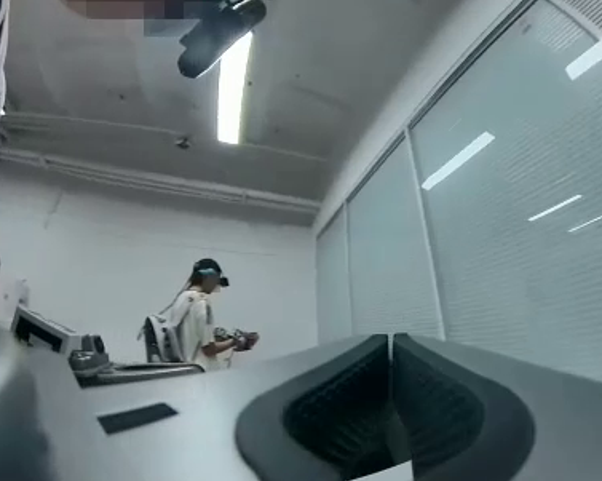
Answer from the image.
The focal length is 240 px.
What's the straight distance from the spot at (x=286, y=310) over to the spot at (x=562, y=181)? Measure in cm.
Around 307.8 cm.
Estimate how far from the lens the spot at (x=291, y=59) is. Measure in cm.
Roughly 222.2 cm from the viewpoint.
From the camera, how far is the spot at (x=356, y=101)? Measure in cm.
That's 247.5 cm.
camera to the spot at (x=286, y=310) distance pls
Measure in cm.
315.2 cm, roughly.
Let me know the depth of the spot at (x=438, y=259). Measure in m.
That's 0.990 m.
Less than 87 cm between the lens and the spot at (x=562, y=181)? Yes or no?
yes
